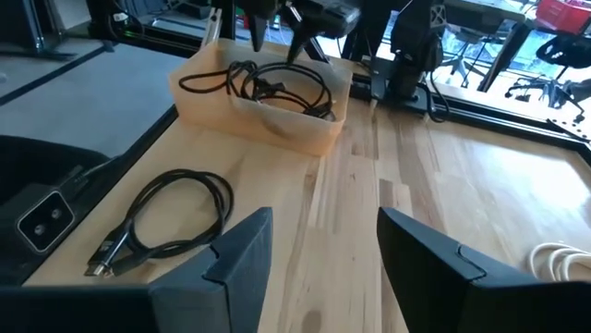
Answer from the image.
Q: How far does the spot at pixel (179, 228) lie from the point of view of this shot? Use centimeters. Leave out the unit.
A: 31.9
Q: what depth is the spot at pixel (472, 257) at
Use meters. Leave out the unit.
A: 0.068
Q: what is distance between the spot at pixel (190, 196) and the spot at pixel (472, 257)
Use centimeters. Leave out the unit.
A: 33.3
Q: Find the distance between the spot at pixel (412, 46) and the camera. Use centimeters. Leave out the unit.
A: 51.5
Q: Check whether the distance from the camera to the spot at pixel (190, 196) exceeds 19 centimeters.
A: Yes
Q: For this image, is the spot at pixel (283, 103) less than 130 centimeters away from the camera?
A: Yes
